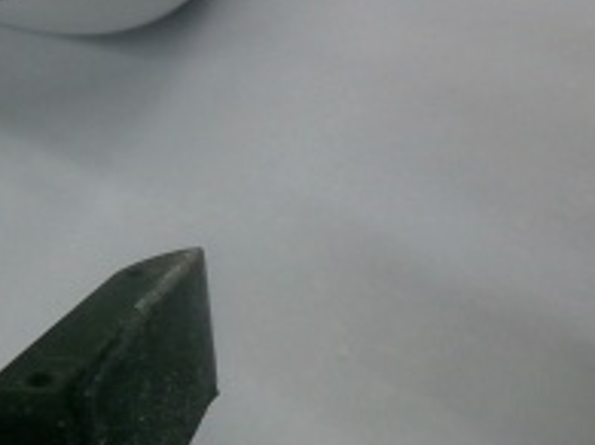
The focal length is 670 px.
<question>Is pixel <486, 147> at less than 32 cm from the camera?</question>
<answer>Yes</answer>
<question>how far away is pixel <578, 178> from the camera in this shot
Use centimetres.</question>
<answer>That's 13.8 cm.</answer>
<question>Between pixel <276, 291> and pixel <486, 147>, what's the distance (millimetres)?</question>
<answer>About 58 mm.</answer>
